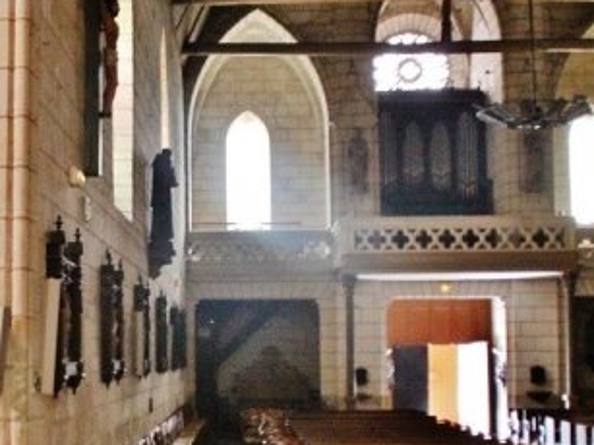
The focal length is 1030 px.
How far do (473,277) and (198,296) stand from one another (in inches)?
209

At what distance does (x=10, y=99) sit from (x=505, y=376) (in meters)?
15.8

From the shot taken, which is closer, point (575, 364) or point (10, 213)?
point (10, 213)

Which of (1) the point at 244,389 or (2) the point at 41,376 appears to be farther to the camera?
(1) the point at 244,389

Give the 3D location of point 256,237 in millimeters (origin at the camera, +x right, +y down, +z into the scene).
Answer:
(-809, 289, 20288)

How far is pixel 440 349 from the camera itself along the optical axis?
23.8 metres

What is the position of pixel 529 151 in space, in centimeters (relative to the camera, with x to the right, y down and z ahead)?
(455, -137, 2158)

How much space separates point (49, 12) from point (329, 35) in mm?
14523

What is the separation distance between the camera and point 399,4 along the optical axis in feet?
80.5

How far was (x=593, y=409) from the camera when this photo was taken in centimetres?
1836

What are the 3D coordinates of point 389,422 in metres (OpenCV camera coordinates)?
(1.24, 2.71, 14.07)

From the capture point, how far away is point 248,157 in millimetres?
22829

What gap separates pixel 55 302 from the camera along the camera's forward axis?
6.84 metres

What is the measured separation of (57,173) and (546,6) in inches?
644

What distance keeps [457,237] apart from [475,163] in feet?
12.0

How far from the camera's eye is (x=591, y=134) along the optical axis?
24072mm

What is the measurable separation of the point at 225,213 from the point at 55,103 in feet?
48.8

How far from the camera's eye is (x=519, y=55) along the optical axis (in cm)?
2183

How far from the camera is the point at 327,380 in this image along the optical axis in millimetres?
20740

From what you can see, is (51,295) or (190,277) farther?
(190,277)

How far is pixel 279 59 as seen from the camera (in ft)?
74.6
